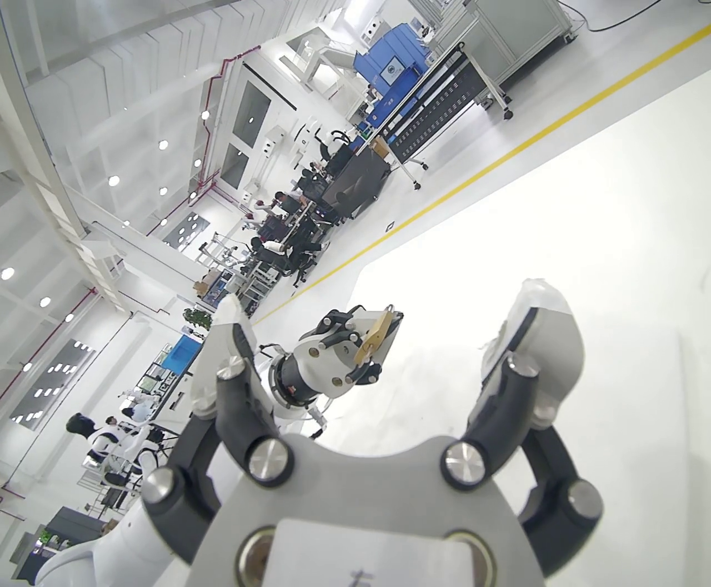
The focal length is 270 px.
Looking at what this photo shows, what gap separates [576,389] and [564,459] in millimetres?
225

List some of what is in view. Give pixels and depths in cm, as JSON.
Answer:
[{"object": "table", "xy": [500, 223], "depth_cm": 43.9}, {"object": "padlock", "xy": [374, 336], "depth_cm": 22.7}]

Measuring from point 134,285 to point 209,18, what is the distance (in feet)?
15.335

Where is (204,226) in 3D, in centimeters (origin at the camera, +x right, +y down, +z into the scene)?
(-326.8, -113.0, 559.3)

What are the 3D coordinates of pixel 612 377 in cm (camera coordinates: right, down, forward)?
(22.0, 8.5, 21.8)

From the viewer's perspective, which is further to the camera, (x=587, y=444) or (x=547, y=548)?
(x=587, y=444)

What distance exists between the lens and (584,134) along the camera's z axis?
1367 mm

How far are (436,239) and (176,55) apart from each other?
450.2cm

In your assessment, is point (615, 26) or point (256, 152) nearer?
point (615, 26)

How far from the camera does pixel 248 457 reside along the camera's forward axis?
64 millimetres

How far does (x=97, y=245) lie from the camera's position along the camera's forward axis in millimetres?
3637

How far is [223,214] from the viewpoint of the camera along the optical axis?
224.50 inches

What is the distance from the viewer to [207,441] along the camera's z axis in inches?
3.05

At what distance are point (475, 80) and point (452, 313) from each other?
2569mm

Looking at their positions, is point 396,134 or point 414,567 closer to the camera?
point 414,567

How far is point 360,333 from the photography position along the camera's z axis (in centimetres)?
26.0

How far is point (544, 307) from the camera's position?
0.079 metres

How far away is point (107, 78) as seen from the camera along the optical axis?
258.3 centimetres
